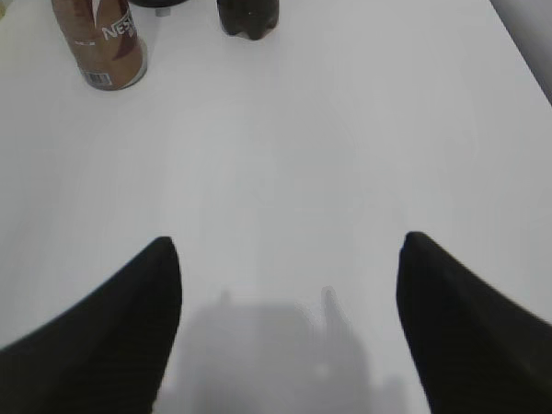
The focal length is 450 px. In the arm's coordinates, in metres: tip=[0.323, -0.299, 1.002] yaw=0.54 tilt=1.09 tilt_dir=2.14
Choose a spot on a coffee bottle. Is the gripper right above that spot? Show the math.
Coffee bottle: pixel (97, 32)
Going straight down, the gripper lands at: (302, 403)
Offset right in the picture ≈ -0.148 m
Offset up in the picture ≈ 0.249 m
Picture right, in the arm's axes = (cos(yaw), sin(yaw)) = (cos(0.54), sin(0.54)) = (0.858, 0.514)
Picture up, in the arm's axes = (-sin(yaw), cos(yaw)) = (-0.514, 0.858)
Move = offset right × picture right + offset up × picture up = -0.148 × (0.858, 0.514) + 0.249 × (-0.514, 0.858) = (-0.255, 0.138) m
Goal = tip + move = (0.323, -0.299) + (-0.255, 0.138) = (0.068, -0.161) m
Distance to move = √((-0.255)² + 0.138²) = 0.290 m
Lined up (within 0.02 m)? 0.290 ≥ 0.02, so no
